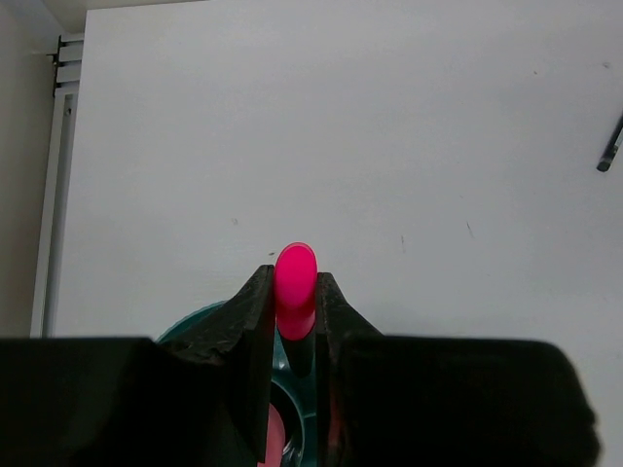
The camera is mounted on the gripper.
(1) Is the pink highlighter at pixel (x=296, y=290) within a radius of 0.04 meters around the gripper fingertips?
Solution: yes
